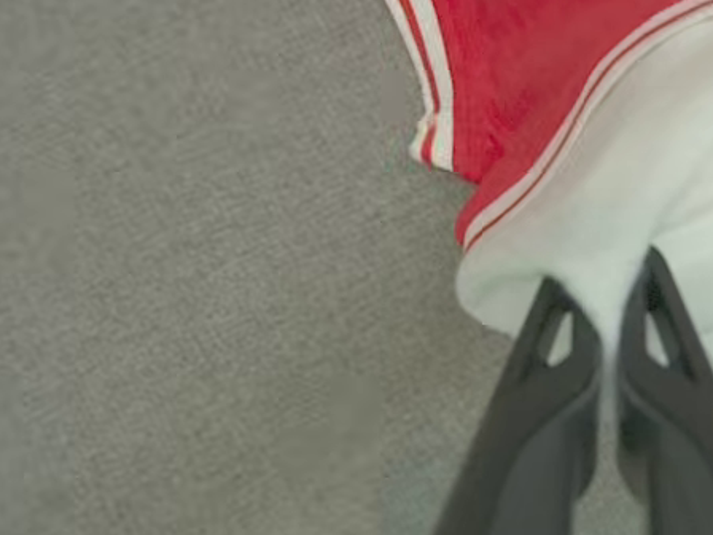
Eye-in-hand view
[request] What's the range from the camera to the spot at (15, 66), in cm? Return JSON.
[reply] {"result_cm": 30.0}
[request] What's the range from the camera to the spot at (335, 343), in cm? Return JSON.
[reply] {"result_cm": 27.4}
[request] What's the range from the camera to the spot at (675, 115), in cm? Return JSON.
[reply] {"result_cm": 11.4}
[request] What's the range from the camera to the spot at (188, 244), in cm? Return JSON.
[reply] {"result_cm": 28.4}
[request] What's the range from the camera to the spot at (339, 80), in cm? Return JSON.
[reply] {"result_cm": 27.5}
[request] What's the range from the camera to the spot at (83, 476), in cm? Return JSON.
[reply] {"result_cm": 28.9}
